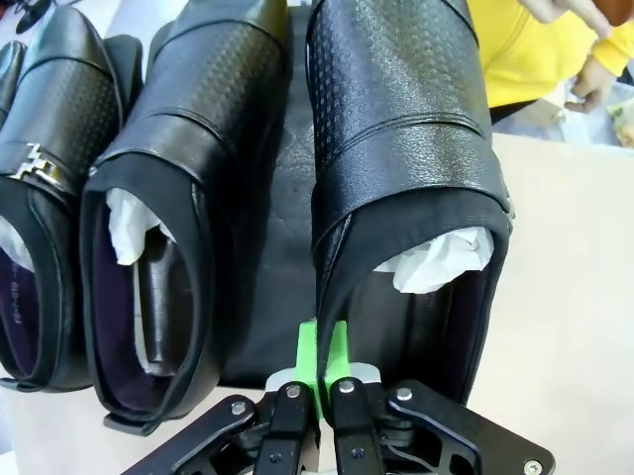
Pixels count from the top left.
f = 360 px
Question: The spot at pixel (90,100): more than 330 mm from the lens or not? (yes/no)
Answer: no

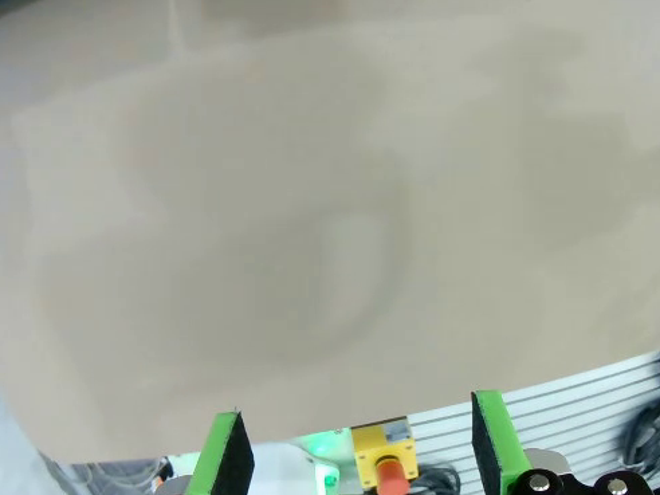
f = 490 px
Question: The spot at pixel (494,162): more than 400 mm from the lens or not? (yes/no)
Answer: no

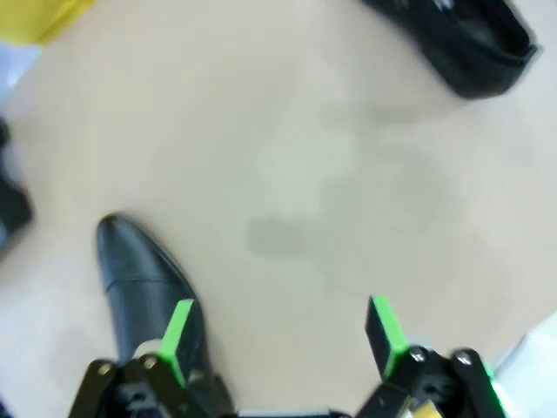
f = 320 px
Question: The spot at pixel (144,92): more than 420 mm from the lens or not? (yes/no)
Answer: no

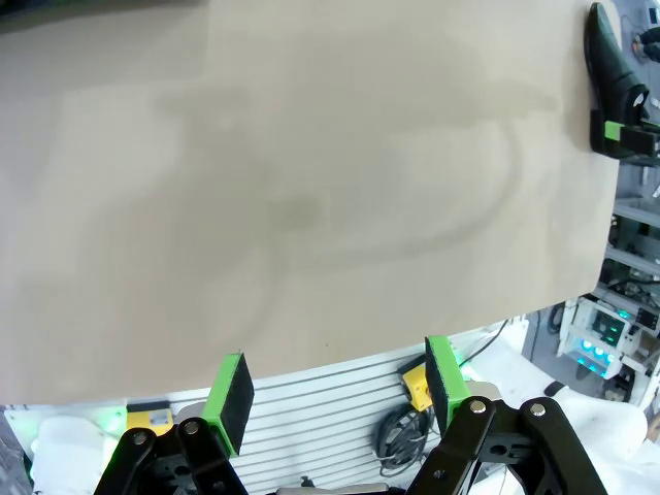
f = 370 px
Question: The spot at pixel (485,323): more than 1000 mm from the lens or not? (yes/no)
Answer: no

